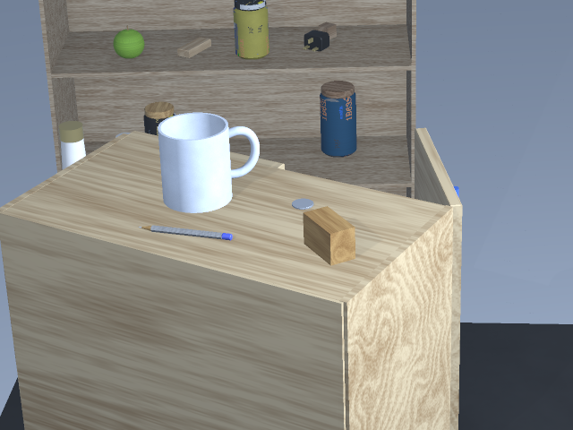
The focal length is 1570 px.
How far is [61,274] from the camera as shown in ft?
5.614

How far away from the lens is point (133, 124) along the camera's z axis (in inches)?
139.11

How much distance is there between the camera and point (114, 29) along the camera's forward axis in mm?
3434

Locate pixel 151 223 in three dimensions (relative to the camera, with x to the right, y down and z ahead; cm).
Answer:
(-14.5, 0.9, 168.8)

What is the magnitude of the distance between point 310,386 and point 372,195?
0.831 feet

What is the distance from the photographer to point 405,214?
1687mm

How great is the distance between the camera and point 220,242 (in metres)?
1.643

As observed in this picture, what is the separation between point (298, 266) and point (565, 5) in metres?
4.500

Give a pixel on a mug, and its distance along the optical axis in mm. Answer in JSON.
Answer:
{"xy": [200, 161], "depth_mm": 1681}

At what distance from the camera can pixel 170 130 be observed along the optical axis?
5.676 feet

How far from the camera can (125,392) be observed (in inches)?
68.26

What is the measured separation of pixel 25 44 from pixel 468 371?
157.72 inches

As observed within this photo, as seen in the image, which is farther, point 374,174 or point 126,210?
point 374,174

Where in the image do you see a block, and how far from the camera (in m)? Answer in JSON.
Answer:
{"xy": [329, 236], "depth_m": 1.576}

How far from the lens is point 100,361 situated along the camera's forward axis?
1735mm

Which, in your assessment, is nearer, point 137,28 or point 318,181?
point 318,181

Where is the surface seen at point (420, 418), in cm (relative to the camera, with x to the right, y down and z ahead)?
(14.9, 22.6, 174.2)

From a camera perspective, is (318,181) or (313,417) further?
(318,181)

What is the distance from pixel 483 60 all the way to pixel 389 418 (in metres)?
3.858
